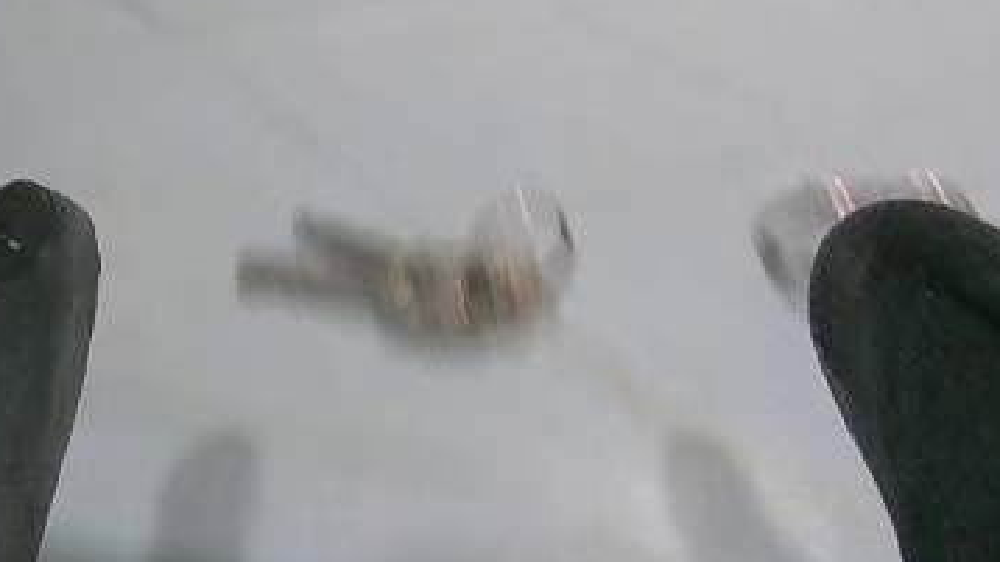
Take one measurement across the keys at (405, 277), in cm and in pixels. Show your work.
Actual size ≈ 7.2 cm
Edges: (242, 293), (573, 262)
Size in the image = √((573 − 242)² + (293 − 262)²) = 332 px
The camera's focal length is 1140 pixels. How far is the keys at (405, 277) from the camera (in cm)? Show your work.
Distance = focal length × actual size ÷ size in the image = 1140 × 7.2 ÷ 332 = 24.7 cm
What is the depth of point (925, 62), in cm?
34.3
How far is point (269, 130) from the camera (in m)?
0.307
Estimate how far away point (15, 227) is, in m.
0.088
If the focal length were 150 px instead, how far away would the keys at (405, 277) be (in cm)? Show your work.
Distance = focal length × actual size ÷ size in the image = 150 × 7.2 ÷ 332 = 3.3 cm
